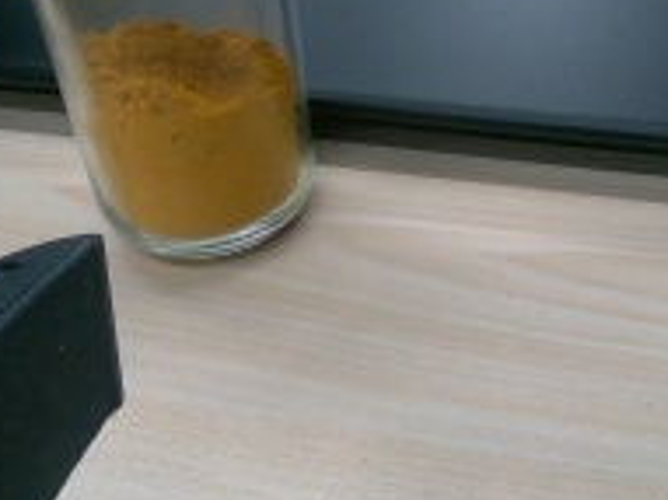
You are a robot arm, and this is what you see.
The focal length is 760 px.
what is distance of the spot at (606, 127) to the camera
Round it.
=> It's roughly 21 cm from the lens.
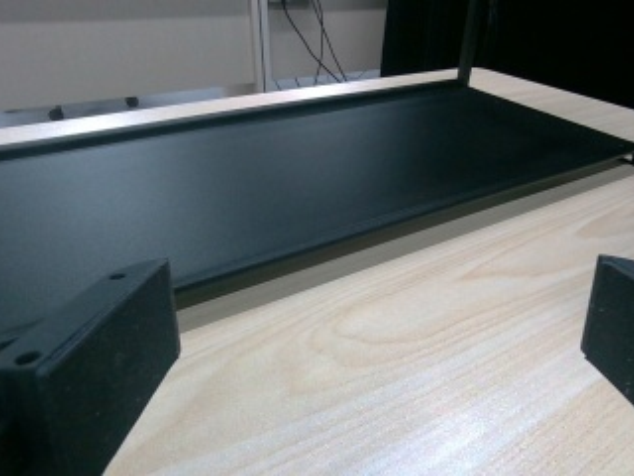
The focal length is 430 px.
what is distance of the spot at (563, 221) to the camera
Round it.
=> It's roughly 23 cm from the lens.
